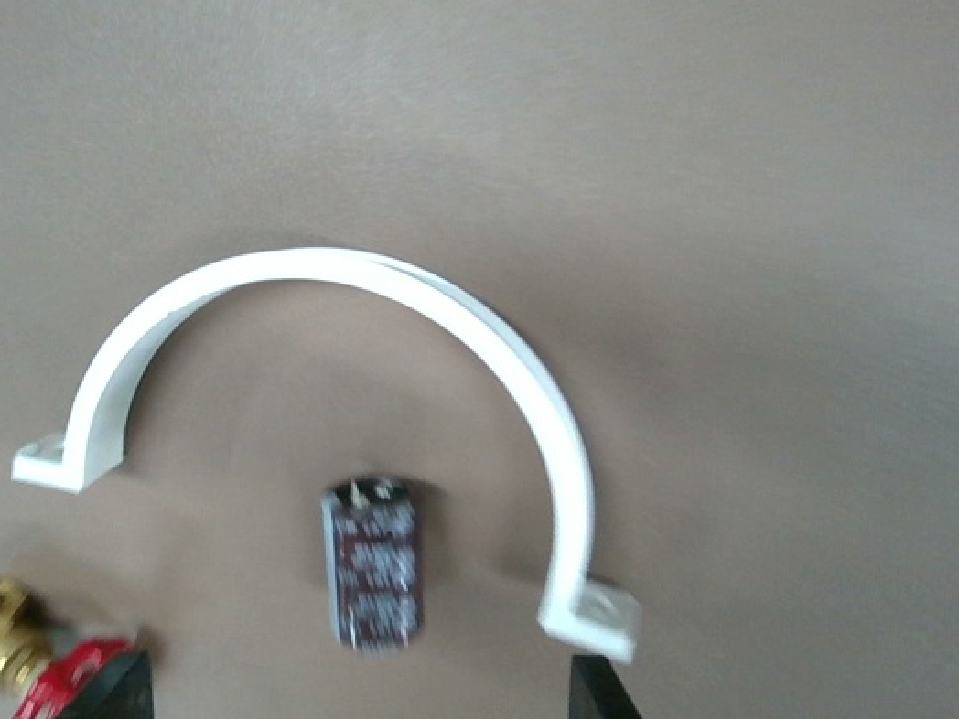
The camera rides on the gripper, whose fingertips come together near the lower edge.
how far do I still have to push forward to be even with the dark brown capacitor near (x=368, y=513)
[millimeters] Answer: 43mm.
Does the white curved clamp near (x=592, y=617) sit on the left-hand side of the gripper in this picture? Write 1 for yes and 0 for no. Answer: 0
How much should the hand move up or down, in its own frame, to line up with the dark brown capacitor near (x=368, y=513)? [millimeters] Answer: Up 33mm.
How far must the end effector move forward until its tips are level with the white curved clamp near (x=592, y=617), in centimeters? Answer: 3.8cm.
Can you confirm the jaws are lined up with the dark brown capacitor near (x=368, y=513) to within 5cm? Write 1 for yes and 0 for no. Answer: 1
